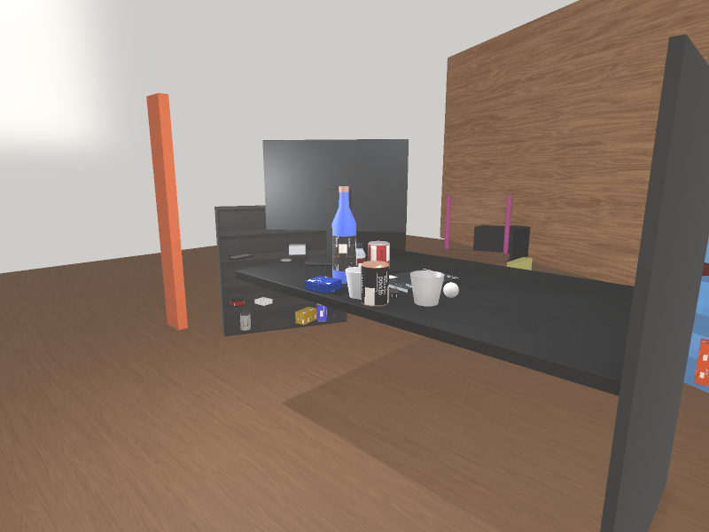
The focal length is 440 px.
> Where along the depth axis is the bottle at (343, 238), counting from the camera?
approximately 136 centimeters
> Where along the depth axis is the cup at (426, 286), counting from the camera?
approximately 114 centimeters
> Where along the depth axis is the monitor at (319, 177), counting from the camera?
approximately 166 centimeters
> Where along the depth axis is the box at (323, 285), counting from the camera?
approximately 128 centimeters
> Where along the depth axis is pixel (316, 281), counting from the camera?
approximately 130 centimeters
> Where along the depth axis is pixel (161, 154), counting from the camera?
approximately 252 centimeters
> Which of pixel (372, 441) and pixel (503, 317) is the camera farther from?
pixel (372, 441)
